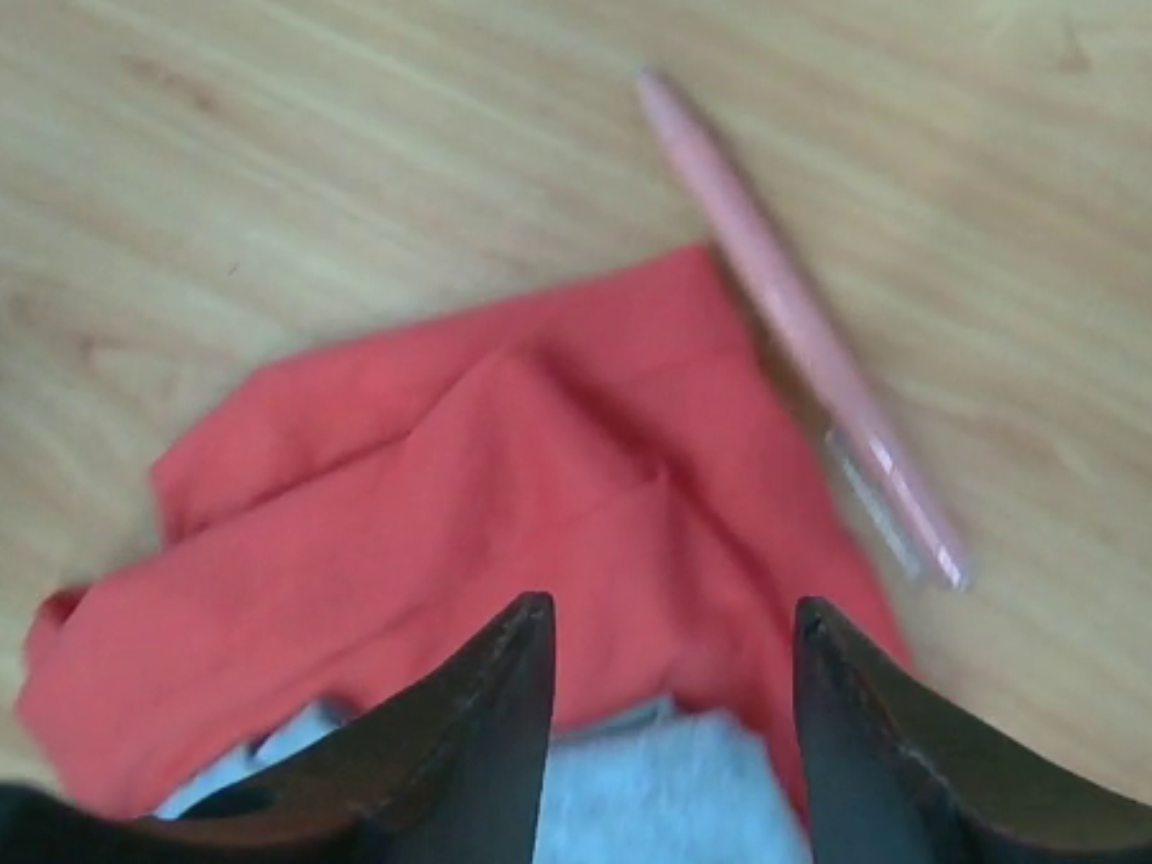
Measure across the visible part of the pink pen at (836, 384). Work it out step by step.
Physical size ≈ 14.0 cm
Edges: (647, 71), (960, 588)
Apparent size = √((960 − 647)² + (588 − 71)²) = 604 px
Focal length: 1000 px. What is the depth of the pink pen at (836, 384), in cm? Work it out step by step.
Distance = focal length × physical size ÷ apparent size = 1000 × 14.0 ÷ 604 = 23.2 cm
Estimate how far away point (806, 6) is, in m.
0.219
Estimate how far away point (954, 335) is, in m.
0.232
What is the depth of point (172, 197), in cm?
23.7
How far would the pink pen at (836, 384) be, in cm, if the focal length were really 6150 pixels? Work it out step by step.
Distance = focal length × physical size ÷ apparent size = 6150 × 14.0 ÷ 604 = 142.5 cm
